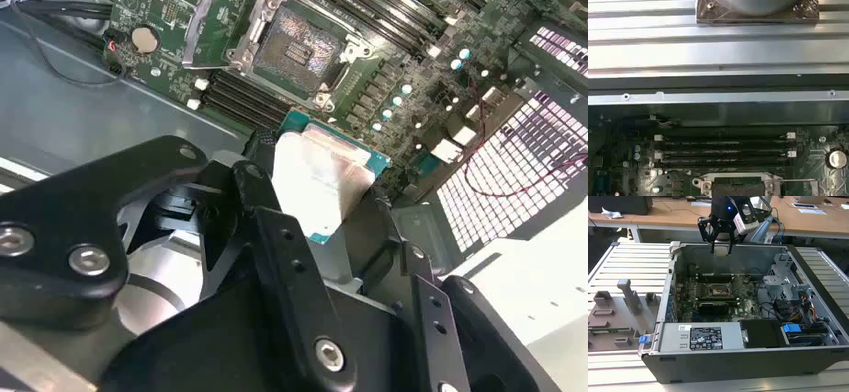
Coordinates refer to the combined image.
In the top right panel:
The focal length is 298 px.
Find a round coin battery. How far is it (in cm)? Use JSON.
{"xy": [838, 157], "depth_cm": 33.4}
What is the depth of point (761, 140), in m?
0.342
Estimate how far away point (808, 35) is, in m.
0.380
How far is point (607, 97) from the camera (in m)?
0.201
